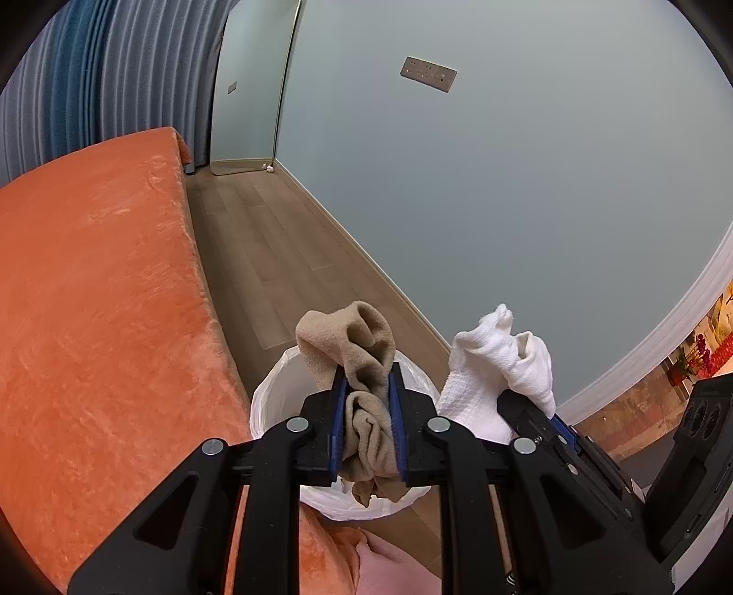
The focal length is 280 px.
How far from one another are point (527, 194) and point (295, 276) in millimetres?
950

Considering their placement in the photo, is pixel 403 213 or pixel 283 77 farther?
pixel 283 77

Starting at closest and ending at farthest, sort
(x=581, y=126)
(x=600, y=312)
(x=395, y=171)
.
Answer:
(x=581, y=126) → (x=600, y=312) → (x=395, y=171)

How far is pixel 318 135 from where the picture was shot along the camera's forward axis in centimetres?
137.5

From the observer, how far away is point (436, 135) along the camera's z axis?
0.854 metres

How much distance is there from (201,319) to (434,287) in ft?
2.840

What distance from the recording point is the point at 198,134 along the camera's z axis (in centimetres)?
139.7

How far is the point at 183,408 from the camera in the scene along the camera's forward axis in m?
0.285

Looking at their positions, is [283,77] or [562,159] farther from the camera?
[283,77]

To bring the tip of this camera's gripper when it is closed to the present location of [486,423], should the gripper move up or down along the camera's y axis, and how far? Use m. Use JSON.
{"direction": "down", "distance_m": 0.039}

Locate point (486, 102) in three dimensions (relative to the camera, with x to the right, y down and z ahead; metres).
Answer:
(0.374, -0.611, 0.670)

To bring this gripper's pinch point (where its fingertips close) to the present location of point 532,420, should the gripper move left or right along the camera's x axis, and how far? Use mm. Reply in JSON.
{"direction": "right", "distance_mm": 89}

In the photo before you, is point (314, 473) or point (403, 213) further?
point (403, 213)

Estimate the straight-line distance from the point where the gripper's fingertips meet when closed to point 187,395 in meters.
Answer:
0.305

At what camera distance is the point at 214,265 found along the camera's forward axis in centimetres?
108.6

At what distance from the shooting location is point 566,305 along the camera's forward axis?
27.04 inches

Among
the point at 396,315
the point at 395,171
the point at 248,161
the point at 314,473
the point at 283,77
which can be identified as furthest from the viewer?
the point at 248,161

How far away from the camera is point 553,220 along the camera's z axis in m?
0.655

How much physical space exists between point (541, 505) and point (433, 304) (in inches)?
42.87

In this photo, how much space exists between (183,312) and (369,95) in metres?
1.157

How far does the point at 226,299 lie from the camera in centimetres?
99.6

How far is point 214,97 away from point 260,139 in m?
0.506

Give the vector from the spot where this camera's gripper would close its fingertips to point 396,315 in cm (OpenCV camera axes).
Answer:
(12.7, 4.2, 108.0)

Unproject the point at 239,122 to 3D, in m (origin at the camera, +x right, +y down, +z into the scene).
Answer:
(-0.885, -1.217, 1.535)

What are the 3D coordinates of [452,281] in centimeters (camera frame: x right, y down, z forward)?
(31.2, -6.1, 100.5)

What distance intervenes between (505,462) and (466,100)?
3.268 ft

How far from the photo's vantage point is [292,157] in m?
1.659
